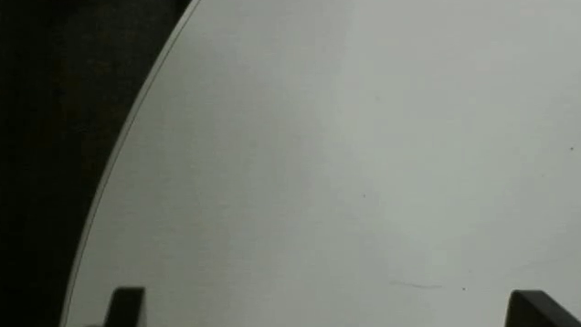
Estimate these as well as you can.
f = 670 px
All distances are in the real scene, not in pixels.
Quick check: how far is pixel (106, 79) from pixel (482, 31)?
The distance from pixel (106, 79) to pixel (482, 31) is 0.828 m.

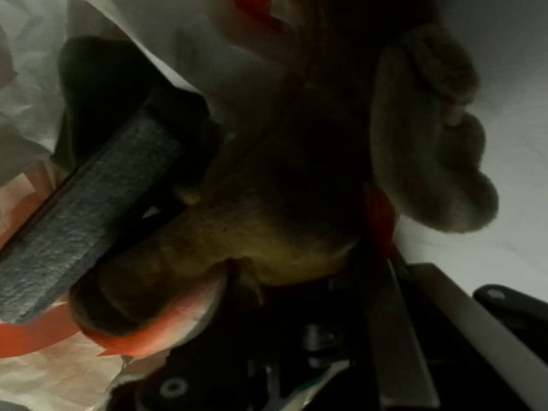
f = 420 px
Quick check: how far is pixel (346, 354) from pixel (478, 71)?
The distance from pixel (346, 354) to pixel (478, 71) is 0.110 m.

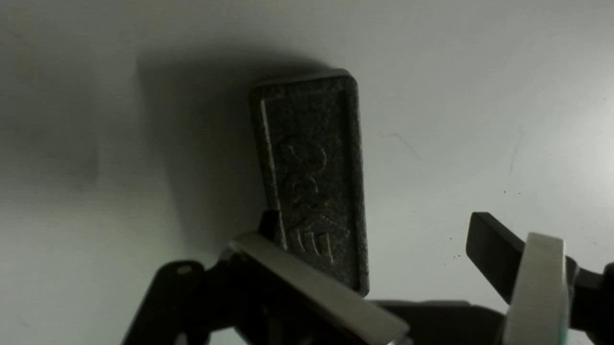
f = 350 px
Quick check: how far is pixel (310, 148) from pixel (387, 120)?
The distance from pixel (310, 148) to pixel (387, 120) is 0.054 m.

